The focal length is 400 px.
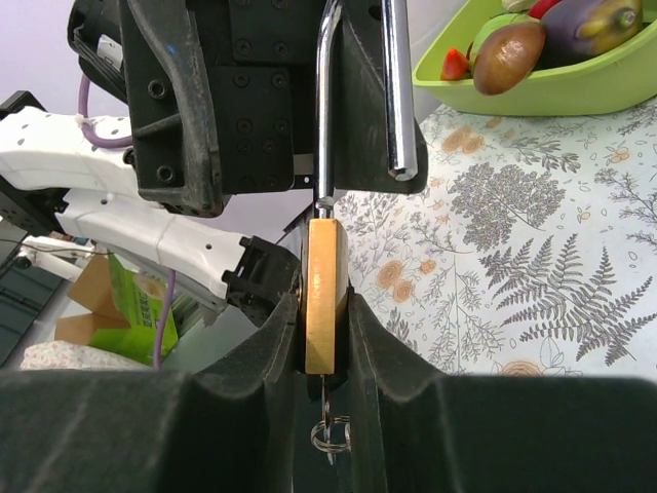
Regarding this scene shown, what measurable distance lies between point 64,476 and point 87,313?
1120 millimetres

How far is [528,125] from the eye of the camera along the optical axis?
46.7 cm

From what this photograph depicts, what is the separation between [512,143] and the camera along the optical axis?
18.49 inches

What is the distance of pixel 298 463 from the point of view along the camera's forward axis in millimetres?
417

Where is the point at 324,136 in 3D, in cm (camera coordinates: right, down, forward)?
(-0.1, -3.9, 13.7)

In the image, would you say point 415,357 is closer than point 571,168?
Yes

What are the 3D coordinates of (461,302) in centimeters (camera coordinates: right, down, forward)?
(12.8, 5.0, 38.9)

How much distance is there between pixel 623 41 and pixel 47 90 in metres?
0.711

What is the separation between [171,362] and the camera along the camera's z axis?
2.795ft

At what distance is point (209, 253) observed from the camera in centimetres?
43.7

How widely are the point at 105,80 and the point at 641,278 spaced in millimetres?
382

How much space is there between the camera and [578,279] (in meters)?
0.317

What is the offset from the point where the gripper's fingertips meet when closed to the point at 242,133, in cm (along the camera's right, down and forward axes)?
(-3.3, -6.6, 1.1)

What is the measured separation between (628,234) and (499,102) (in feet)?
0.740

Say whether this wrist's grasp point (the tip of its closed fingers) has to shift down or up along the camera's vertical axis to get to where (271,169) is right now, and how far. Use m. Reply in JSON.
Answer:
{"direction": "up", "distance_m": 0.052}

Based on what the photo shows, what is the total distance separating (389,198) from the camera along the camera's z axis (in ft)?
1.949

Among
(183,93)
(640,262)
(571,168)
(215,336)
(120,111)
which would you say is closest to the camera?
(183,93)

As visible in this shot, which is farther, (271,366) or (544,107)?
(544,107)

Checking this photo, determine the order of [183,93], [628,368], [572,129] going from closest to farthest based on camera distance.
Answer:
[183,93] → [628,368] → [572,129]

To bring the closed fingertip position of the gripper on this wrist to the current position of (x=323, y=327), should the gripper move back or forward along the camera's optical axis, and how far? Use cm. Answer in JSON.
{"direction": "back", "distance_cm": 3.6}

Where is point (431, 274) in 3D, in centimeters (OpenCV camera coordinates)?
(11.2, 2.6, 44.1)

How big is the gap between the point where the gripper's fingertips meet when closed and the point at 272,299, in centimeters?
29.2

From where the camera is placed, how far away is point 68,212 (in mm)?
411

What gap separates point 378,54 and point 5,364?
2581 millimetres

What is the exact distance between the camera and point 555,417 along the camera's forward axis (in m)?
0.032

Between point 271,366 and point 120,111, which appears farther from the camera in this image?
point 120,111

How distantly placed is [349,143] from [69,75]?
0.633m
